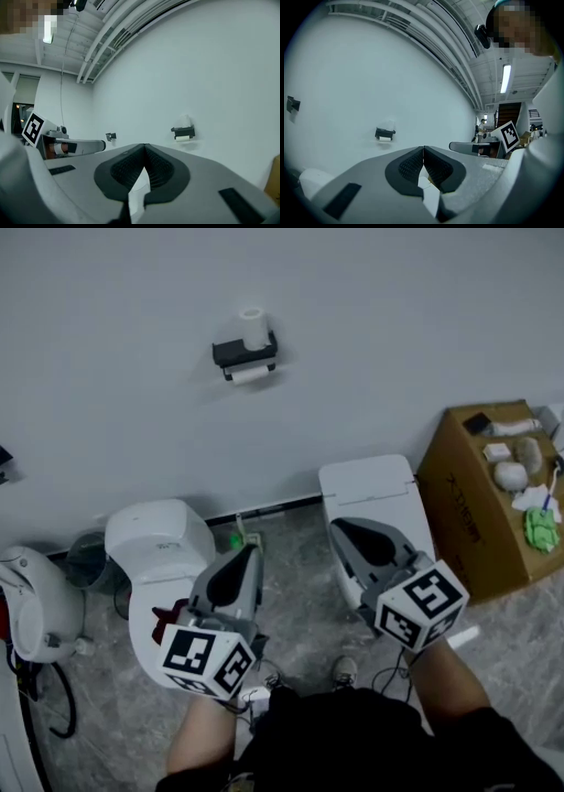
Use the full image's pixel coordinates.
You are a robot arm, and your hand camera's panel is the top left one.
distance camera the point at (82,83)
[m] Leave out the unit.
2.185
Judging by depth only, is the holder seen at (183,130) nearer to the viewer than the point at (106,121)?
yes
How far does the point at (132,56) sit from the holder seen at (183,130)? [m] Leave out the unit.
1.292
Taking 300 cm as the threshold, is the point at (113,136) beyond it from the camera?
no
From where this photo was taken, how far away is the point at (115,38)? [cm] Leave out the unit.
128.1
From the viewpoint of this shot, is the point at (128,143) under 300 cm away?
yes
